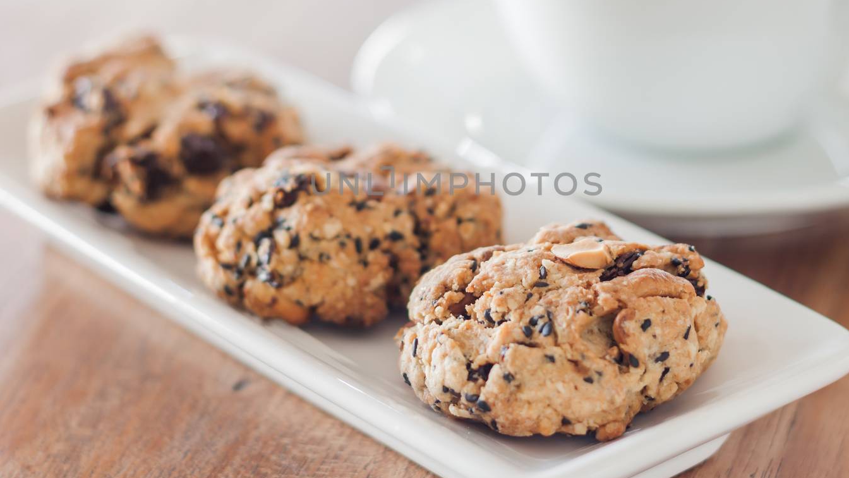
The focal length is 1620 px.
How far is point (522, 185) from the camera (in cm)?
34.2
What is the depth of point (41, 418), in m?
0.310
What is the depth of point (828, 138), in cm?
39.7
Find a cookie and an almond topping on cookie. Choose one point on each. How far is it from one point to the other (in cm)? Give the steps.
Cookie: pixel (559, 330), depth ≈ 27.5 cm
Almond topping on cookie: pixel (584, 253), depth ≈ 28.7 cm
Gap across the image ≈ 1.4 cm
Depth gap = 28.7 - 27.5 = 1.2 cm
Total distance = √(gap across the image² + depth gap²) = √(1.4² + 1.2²) = 1.8 cm
